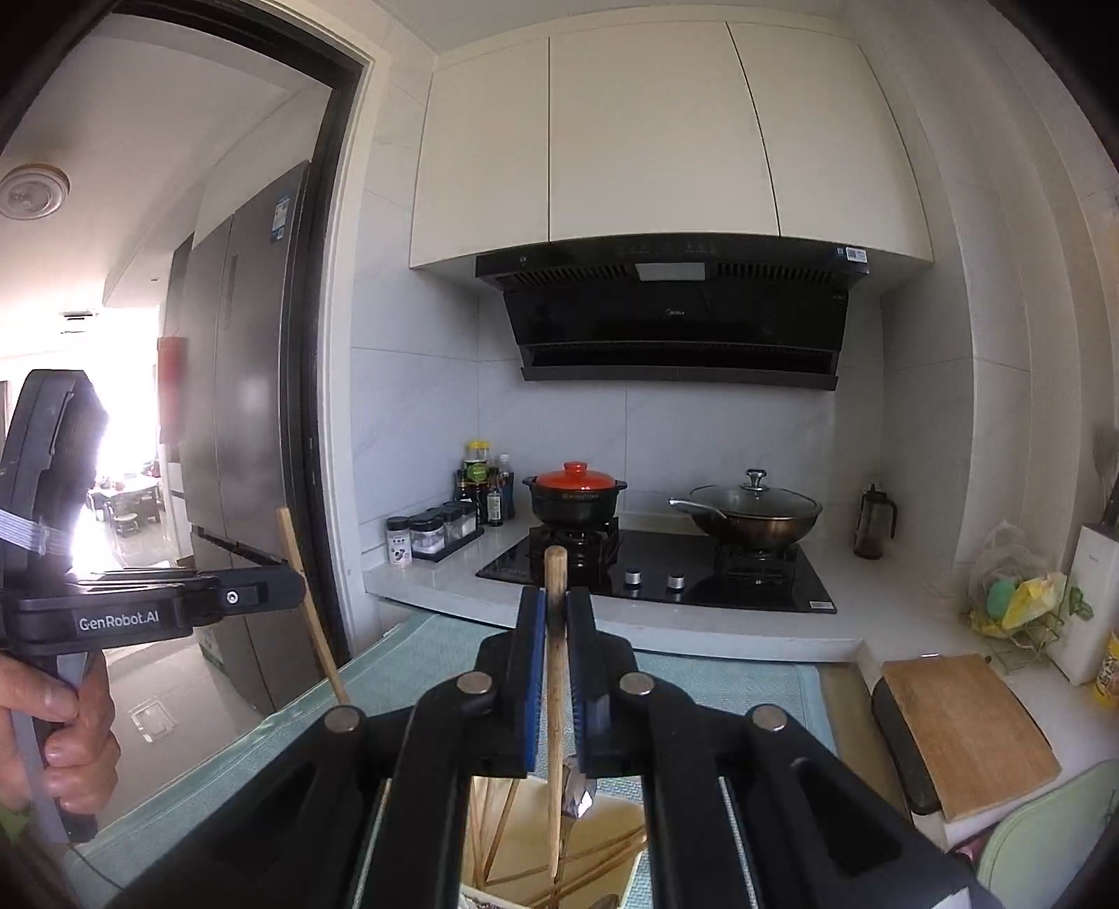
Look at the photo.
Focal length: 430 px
The red-lidded pot near (573, 496) is the target. Which way does the fridge near (235, 301) have to move in the image to reach it, right or left? -> Right
Would you say the red-lidded pot near (573, 496) is wider than 20 inches? -> Nope
Does the fridge near (235, 301) need to move down or up in the image so that it reaches the red-lidded pot near (573, 496)? -> Down
